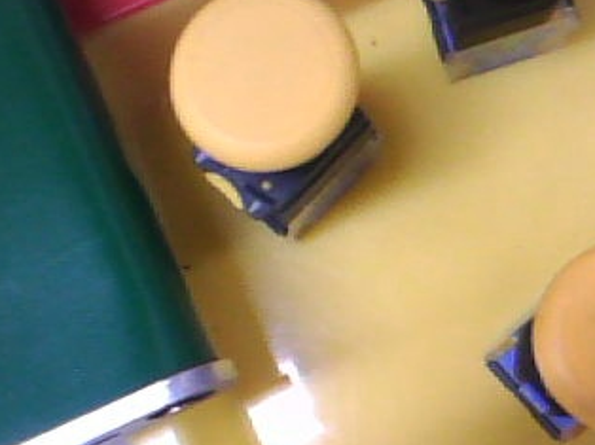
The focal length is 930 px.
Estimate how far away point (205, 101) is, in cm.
18.7
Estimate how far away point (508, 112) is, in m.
0.261
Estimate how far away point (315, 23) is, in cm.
18.7
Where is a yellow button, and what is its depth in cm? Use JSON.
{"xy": [266, 82], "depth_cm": 18.6}
